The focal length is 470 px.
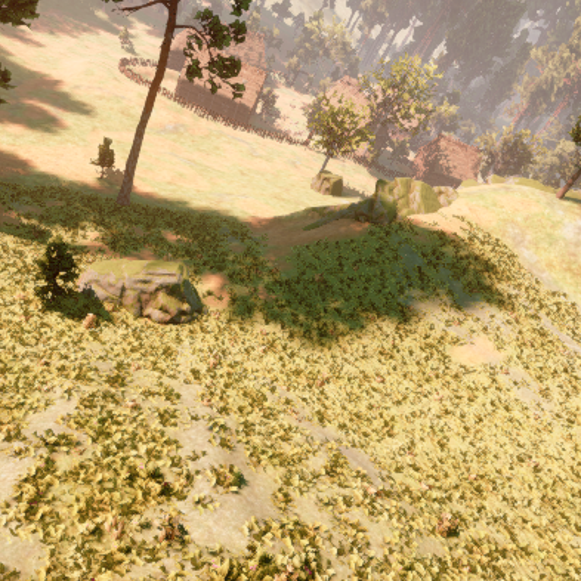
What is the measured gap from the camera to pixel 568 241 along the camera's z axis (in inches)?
1518

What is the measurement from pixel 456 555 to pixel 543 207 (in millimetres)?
32791

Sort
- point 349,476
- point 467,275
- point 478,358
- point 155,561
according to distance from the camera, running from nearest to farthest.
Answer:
point 155,561
point 349,476
point 478,358
point 467,275

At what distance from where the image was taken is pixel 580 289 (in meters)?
36.5

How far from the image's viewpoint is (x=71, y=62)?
6349 centimetres

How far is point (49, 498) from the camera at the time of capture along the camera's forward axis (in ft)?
33.2

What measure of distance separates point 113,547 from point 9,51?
2736 inches

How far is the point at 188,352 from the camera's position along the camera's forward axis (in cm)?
2128

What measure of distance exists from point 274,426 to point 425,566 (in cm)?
670

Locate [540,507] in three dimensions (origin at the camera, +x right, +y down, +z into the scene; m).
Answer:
(8.99, 8.01, 18.40)

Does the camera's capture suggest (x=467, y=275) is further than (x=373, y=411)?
Yes

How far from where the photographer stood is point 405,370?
971 inches

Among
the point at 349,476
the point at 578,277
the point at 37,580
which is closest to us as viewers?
the point at 37,580

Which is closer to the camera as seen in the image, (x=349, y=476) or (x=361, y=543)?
(x=361, y=543)

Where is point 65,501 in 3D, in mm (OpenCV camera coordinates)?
(-5321, 5004, 10331)

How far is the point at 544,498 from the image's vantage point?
62.0 ft

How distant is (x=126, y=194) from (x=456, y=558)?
31.8m

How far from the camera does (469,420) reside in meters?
22.2

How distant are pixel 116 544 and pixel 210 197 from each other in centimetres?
3779

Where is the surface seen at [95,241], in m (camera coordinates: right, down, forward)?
(-12.45, -3.08, 28.74)

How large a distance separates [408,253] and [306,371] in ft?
41.5

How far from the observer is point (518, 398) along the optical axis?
24.1m

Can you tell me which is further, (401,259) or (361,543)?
(401,259)
